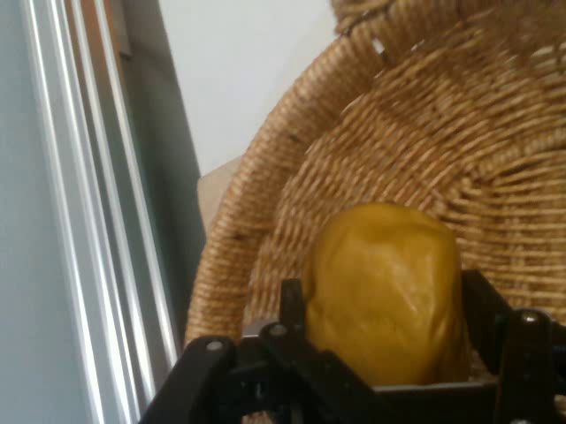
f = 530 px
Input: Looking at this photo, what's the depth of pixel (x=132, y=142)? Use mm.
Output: 542mm
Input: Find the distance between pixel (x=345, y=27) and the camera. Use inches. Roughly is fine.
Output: 6in
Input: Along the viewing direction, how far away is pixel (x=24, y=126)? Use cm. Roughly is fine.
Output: 52cm
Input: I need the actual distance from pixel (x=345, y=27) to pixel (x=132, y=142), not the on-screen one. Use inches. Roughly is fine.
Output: 16in
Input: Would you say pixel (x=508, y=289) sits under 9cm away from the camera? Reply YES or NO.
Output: NO
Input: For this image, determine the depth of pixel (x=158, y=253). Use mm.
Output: 507mm
